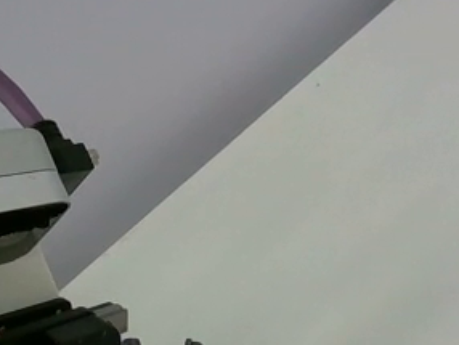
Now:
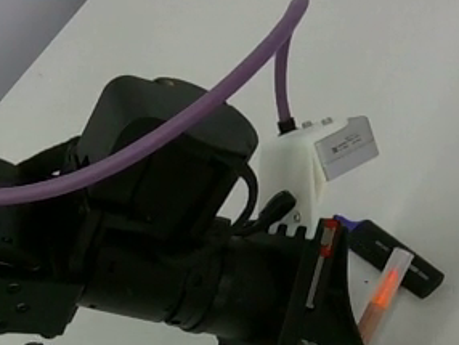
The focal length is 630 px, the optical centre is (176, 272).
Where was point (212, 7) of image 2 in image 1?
out of view
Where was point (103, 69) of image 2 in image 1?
[391, 92]
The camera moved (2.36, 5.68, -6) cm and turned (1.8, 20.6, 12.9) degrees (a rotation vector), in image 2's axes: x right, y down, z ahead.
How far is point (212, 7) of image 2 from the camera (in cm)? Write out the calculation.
In image 1: out of view, so can't triangulate
Estimated depth ≈ 74.5 cm
